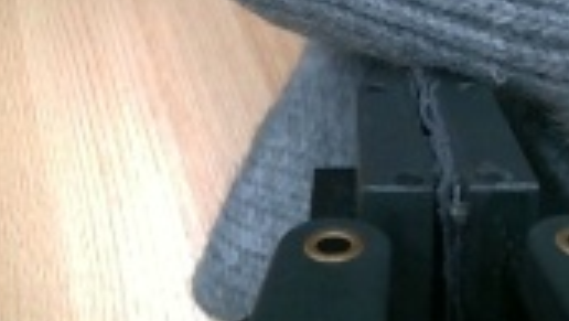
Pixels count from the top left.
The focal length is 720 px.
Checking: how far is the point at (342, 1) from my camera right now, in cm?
10.1 cm
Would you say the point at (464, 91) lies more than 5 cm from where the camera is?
yes
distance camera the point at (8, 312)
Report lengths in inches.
7.0 in
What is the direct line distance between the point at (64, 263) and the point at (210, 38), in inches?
2.7 in
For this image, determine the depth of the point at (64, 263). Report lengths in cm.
18.0 cm
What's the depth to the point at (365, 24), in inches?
3.9 in
